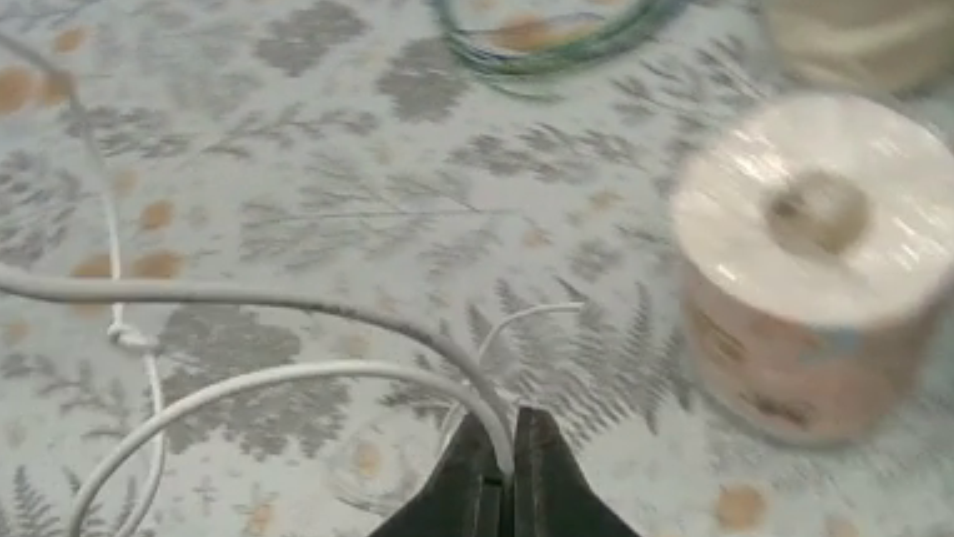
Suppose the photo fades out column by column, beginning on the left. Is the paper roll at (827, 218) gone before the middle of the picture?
no

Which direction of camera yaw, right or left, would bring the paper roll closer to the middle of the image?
right

